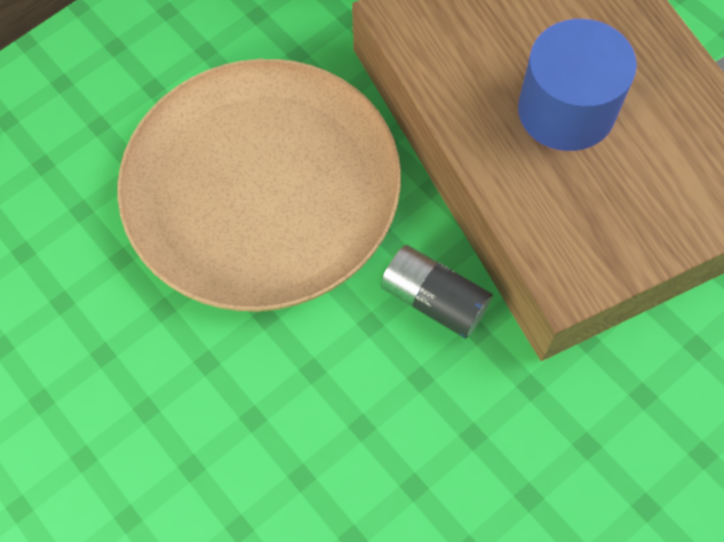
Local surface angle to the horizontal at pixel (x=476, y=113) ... 0°
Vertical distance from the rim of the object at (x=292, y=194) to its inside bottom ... 1.3 centimetres
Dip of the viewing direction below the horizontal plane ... 66°
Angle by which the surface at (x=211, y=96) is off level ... 27°
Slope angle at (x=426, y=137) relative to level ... 90°
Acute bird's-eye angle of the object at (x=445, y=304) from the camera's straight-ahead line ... 55°
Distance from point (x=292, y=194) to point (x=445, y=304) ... 10.9 centimetres
